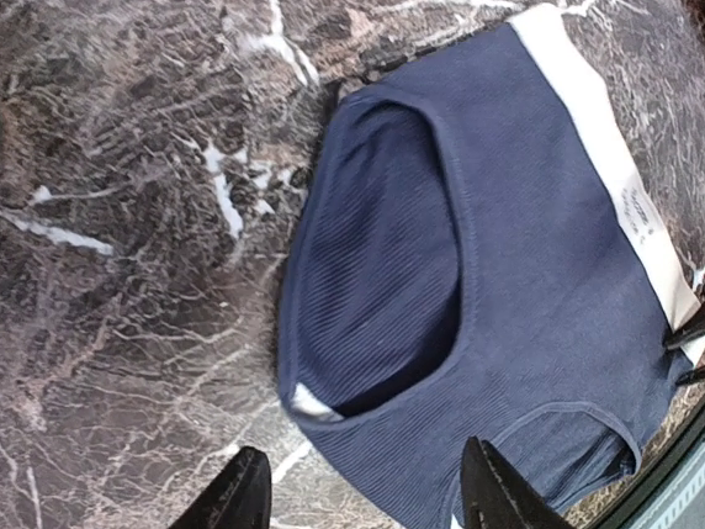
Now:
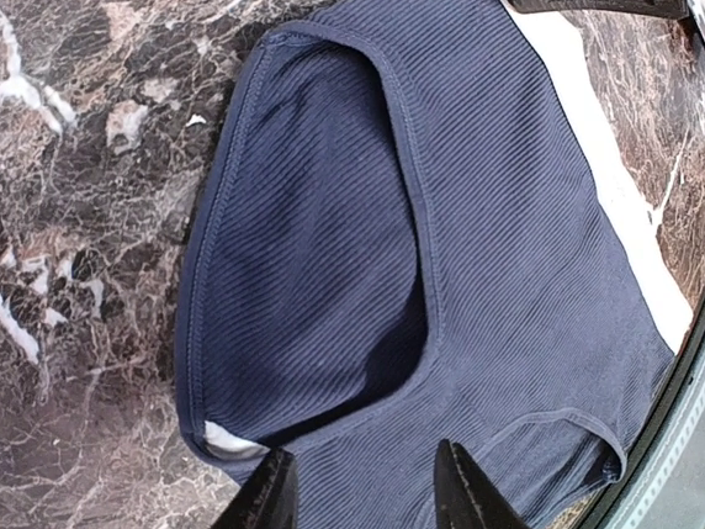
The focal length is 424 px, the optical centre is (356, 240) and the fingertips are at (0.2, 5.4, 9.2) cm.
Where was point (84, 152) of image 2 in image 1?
[320, 102]
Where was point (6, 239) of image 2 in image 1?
[243, 142]
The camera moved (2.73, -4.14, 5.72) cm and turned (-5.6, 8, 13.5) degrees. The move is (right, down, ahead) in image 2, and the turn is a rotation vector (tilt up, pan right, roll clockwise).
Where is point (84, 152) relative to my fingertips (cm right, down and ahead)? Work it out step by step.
In image 1: (320, 102)
Lens distortion: too large to triangulate
Depth by eye ≈ 10.7 cm
Right of the camera ≈ -8.2 cm
Down from the camera ≈ -2.7 cm
Offset = (right, down, depth) − fingertips = (-8.2, -2.7, 10.7) − (0.2, 5.4, 9.2) = (-8.4, -8.1, 1.5) cm
Would the fingertips close on that exact spot? no
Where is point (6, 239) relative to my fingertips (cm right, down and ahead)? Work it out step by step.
In image 1: (243, 142)
Lens distortion: too large to triangulate
Depth by eye ≈ 9.8 cm
Right of the camera ≈ -10.6 cm
Down from the camera ≈ 0.0 cm
Offset = (right, down, depth) − fingertips = (-10.6, 0.0, 9.8) − (0.2, 5.4, 9.2) = (-10.8, -5.4, 0.6) cm
Would the fingertips close on that exact spot? no
